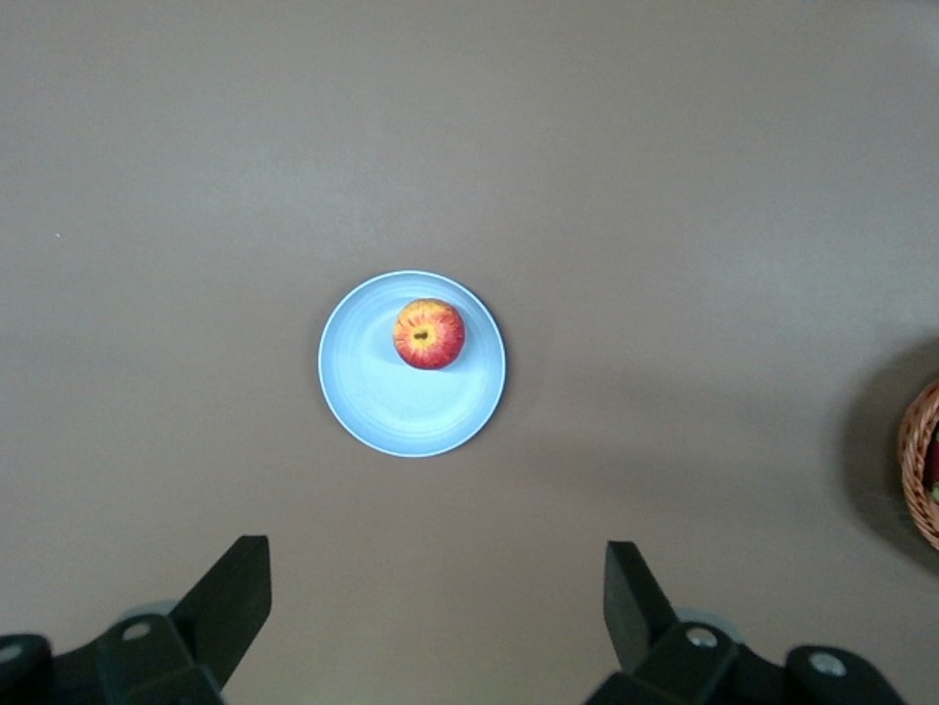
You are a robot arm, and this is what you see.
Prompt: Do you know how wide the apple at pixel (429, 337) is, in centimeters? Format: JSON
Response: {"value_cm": 7.0}

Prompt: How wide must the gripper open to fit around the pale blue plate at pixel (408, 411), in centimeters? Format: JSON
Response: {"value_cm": 20.0}

